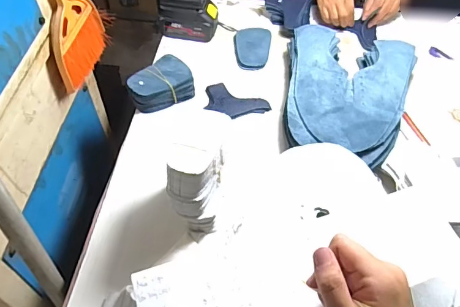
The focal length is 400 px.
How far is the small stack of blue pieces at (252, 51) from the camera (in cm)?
82.6
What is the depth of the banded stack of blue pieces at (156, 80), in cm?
70.4
